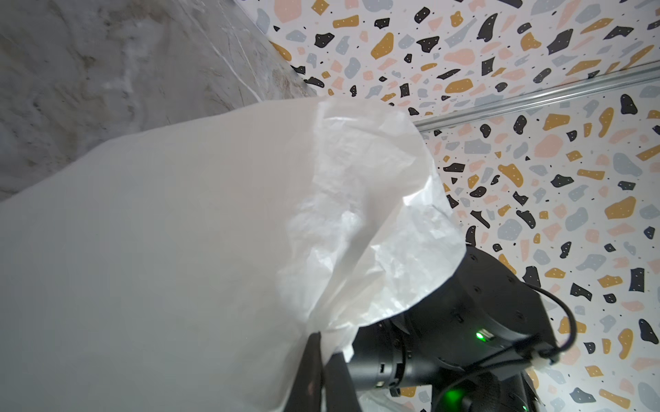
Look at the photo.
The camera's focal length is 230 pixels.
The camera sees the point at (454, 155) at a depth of 73.5 centimetres.
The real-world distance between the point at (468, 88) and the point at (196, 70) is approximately 64.2 centimetres.
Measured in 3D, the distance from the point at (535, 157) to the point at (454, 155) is 20.0 centimetres.
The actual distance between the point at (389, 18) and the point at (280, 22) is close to 20.7 centimetres.
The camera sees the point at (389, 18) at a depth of 43.4 centimetres.
